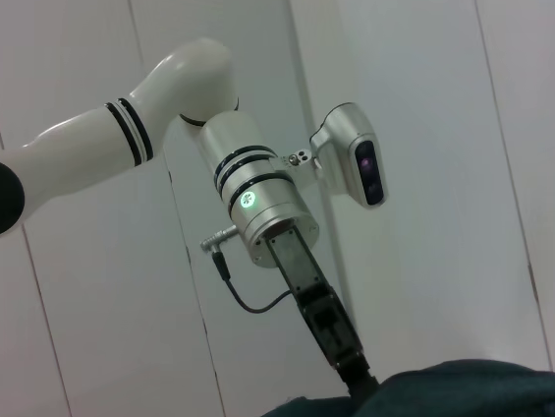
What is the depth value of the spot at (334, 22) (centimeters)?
119.4
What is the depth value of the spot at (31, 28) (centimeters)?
142.3
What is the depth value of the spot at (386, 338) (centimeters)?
122.9
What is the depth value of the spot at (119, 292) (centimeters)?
143.6
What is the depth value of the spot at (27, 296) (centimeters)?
142.3
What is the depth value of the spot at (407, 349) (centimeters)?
113.3
